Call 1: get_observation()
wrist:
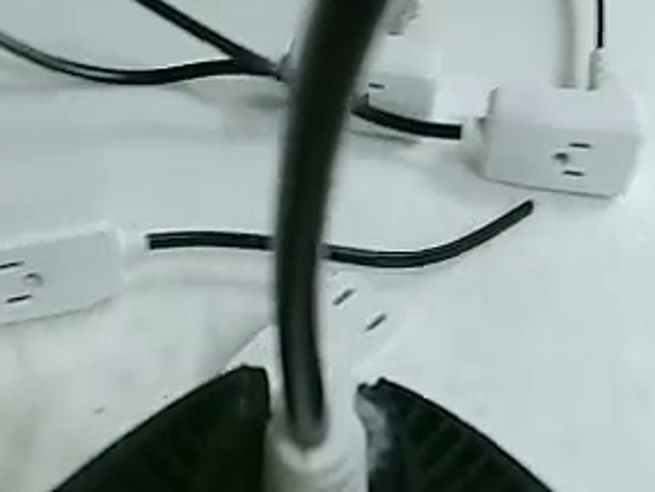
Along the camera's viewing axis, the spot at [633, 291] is 0.315 m out.
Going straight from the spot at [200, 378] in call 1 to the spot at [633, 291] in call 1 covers 0.134 m.
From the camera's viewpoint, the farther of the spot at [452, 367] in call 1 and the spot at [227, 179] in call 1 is the spot at [227, 179] in call 1.
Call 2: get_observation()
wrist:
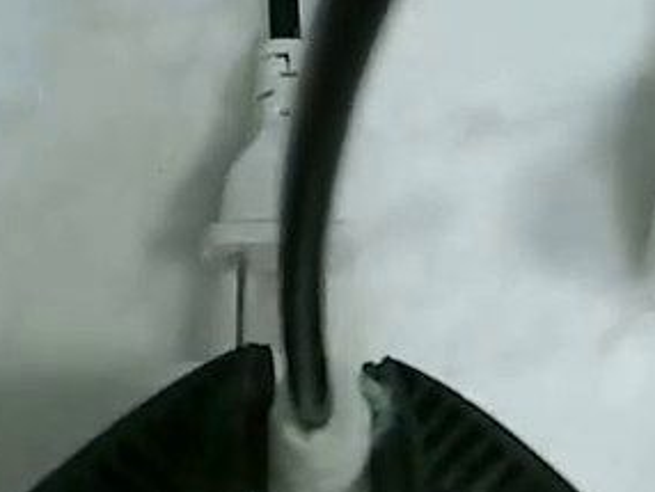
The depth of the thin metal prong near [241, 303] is 0.165 m.
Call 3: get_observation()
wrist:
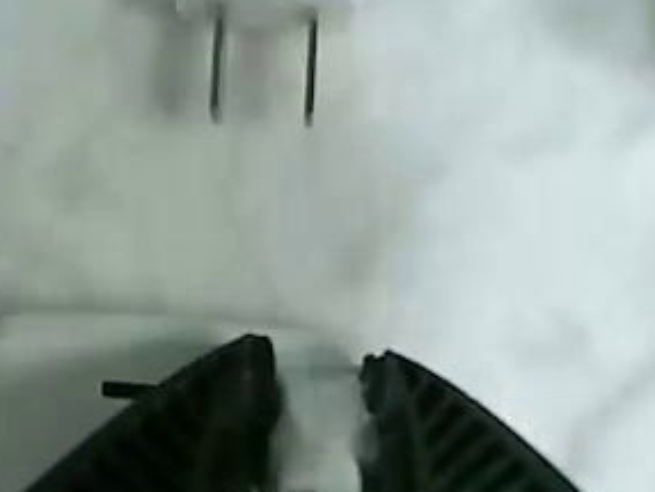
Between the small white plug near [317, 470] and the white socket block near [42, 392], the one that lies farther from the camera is the white socket block.
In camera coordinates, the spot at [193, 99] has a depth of 0.144 m.
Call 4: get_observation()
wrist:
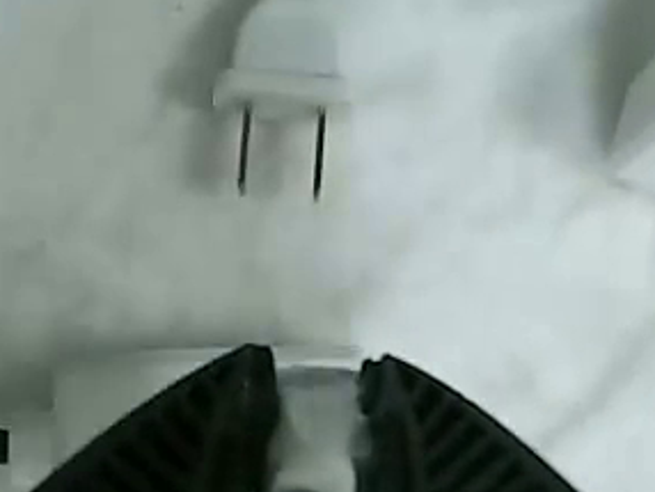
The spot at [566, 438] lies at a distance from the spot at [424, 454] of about 0.081 m.
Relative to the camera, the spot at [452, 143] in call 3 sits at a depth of 0.146 m.
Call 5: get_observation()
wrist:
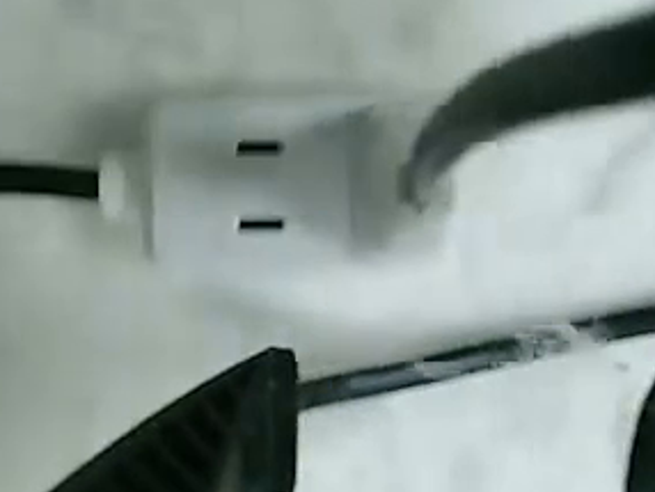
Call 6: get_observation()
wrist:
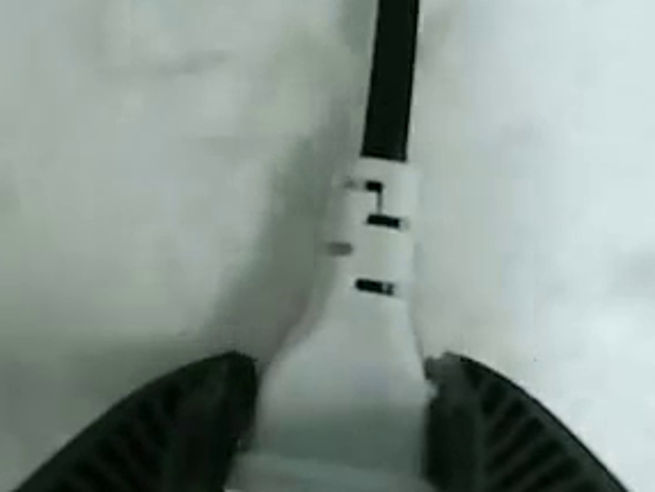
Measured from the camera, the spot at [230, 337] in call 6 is 0.128 m away.
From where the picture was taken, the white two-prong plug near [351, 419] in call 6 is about 0.116 m away.
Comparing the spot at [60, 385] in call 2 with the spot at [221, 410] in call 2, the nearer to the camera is the spot at [221, 410] in call 2.
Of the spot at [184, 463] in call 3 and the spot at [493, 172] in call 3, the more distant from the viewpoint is the spot at [493, 172] in call 3.
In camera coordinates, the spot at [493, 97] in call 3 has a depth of 0.146 m.
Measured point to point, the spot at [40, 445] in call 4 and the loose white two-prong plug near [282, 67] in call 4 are 0.076 m apart.
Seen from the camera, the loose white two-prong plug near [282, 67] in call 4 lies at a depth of 0.178 m.
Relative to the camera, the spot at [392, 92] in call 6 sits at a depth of 0.124 m.
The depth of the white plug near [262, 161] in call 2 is 0.167 m.
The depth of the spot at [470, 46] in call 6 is 0.129 m.
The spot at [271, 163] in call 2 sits 0.167 m from the camera.
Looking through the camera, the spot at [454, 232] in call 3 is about 0.146 m away.
